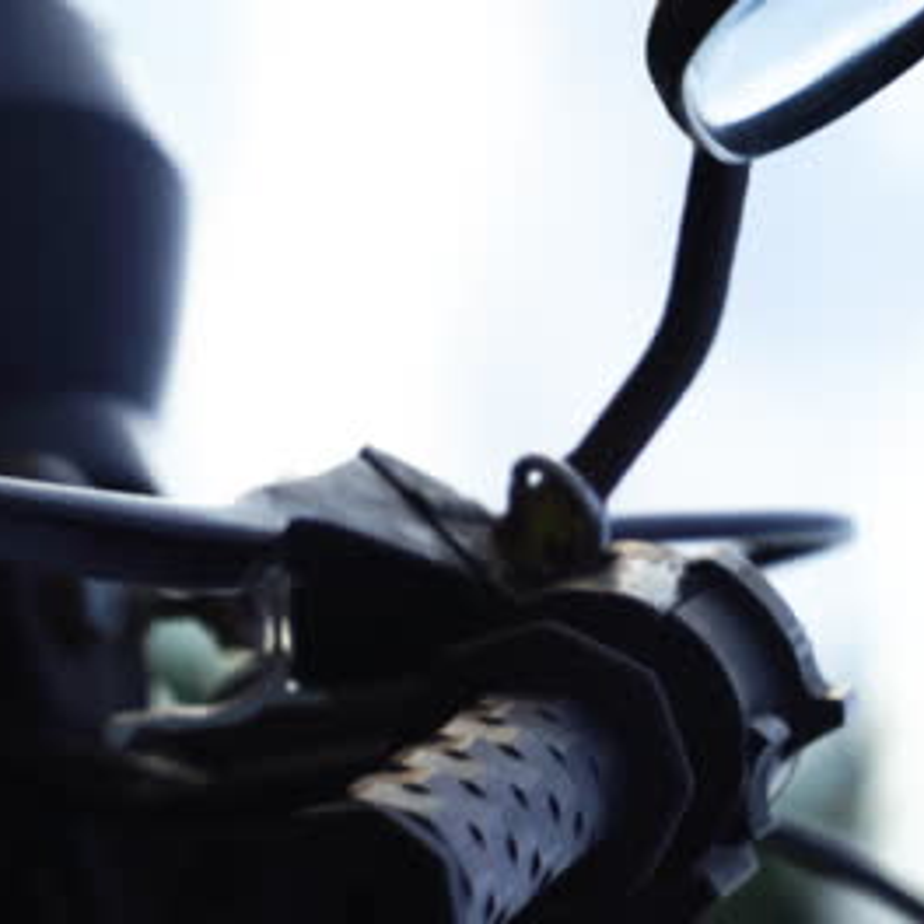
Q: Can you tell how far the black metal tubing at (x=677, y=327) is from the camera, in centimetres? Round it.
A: ~99 cm
